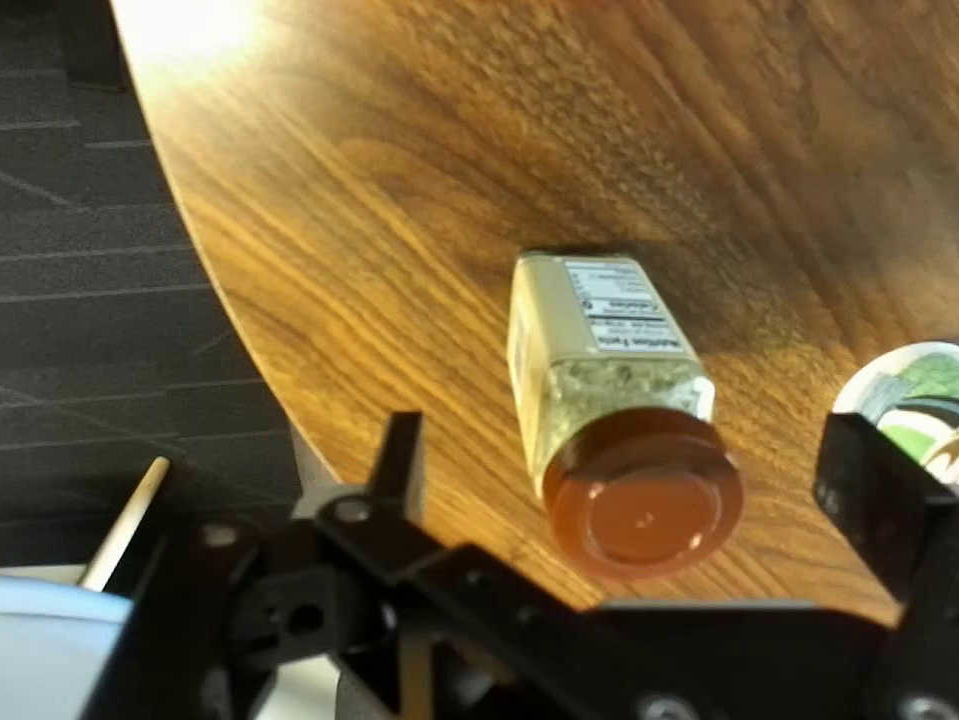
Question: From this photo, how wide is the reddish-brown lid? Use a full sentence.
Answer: The estimated width of the reddish-brown lid is 42 mm.

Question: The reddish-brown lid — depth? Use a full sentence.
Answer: The reddish-brown lid is at a depth of 159 mm.

